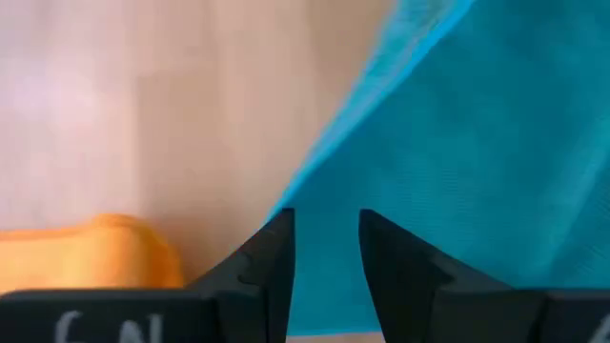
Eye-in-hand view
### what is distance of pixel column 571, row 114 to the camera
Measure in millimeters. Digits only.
129

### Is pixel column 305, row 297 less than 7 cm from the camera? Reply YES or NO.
NO

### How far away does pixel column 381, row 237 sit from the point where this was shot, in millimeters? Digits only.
85

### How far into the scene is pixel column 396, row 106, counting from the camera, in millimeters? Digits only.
138

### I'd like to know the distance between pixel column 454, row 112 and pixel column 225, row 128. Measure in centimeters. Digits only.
10.5

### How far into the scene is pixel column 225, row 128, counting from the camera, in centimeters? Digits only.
15.0

